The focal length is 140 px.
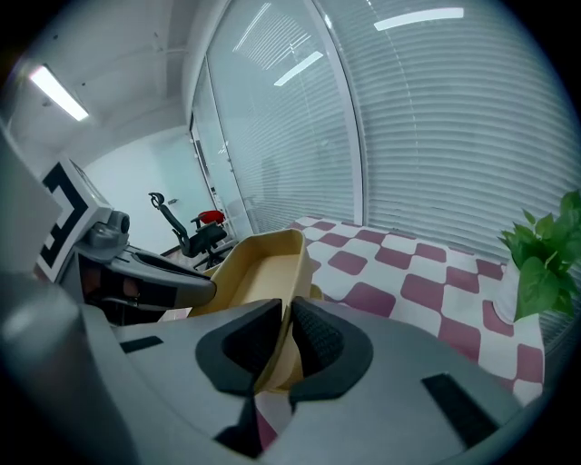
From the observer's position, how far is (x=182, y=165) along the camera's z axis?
2.16 meters

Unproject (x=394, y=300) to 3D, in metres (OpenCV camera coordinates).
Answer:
(0.184, 0.124, 0.192)

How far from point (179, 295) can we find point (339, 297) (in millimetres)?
245

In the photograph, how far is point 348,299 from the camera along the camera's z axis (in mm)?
224

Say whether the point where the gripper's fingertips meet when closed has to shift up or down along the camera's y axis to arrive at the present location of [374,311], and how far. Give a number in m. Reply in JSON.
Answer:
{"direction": "down", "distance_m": 0.083}

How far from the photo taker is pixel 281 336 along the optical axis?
0.302 feet

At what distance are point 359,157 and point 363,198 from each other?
0.13m

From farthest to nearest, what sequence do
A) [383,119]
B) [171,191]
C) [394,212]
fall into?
[171,191], [394,212], [383,119]

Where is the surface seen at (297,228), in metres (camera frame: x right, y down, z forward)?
(0.028, -0.005, 0.534)

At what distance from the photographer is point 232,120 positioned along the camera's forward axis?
800 millimetres

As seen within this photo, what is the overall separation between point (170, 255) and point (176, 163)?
185.1 centimetres

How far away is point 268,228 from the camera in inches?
43.75

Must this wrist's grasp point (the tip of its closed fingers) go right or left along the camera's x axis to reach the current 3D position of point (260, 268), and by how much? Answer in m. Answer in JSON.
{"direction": "left", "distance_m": 0.033}

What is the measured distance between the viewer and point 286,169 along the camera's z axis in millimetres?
654

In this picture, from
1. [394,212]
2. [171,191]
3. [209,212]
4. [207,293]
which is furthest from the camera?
[171,191]

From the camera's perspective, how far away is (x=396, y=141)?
0.28 metres

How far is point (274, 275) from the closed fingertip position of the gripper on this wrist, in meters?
0.06

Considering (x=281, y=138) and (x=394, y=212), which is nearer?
(x=394, y=212)

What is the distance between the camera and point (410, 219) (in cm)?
33.3

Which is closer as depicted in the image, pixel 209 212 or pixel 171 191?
pixel 209 212

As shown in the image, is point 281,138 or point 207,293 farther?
point 281,138

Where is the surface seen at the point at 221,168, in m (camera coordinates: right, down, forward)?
(-0.744, -0.668, 1.333)

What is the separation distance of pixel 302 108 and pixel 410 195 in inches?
19.31

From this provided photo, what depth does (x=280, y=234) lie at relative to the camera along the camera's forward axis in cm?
17.3

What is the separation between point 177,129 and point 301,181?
10.565 ft

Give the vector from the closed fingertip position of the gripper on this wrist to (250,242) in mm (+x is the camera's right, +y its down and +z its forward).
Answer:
(-50, -34, 83)

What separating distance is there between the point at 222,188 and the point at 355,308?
1.80 meters
